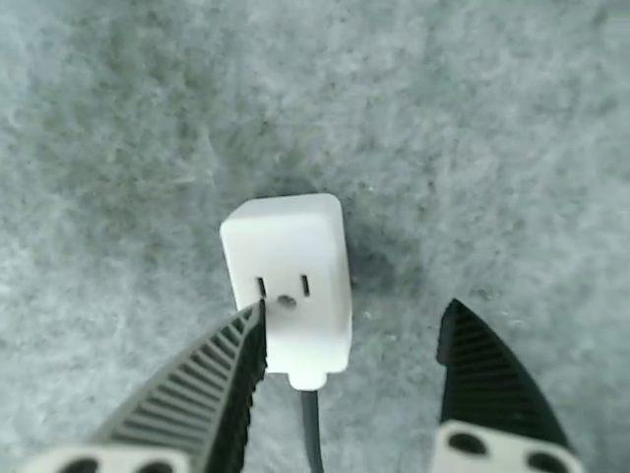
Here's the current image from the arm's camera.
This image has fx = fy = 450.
Q: distance between the spot at pixel column 179, row 144 and the white outlet socket at column 291, row 280 in cm? Round it. Just the number.

5

Depth reading at the spot at pixel column 369, row 271 in cm? Round it. Just the number.

13

How far off is the spot at pixel column 85, row 276 from the spot at pixel column 67, row 196 in cm? Round it. Just the number.

3

Check whether the distance from the camera to the white outlet socket at column 291, row 280 exceeds 28 cm.

No.

